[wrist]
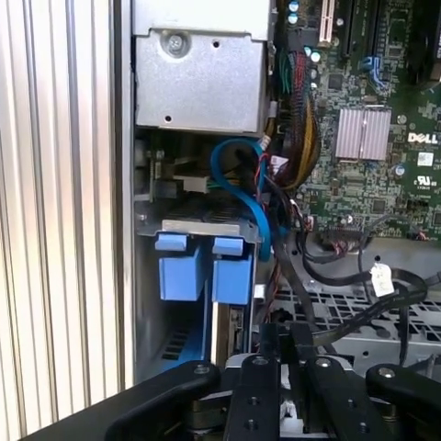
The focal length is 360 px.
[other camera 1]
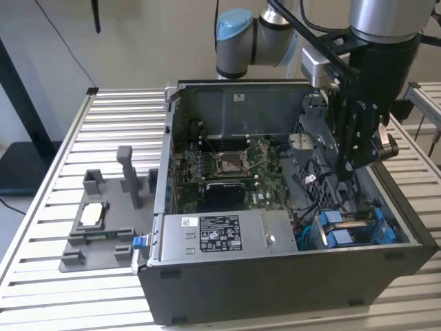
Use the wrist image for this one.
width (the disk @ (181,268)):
2.8 centimeters.
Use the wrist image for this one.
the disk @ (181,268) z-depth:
21.0 centimeters.
